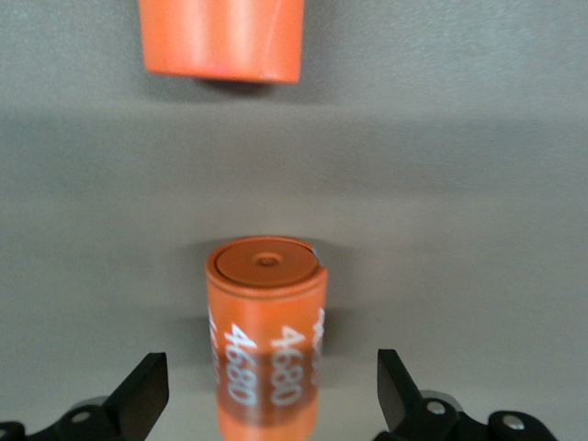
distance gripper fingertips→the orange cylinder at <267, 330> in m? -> Approx. 0.053 metres.
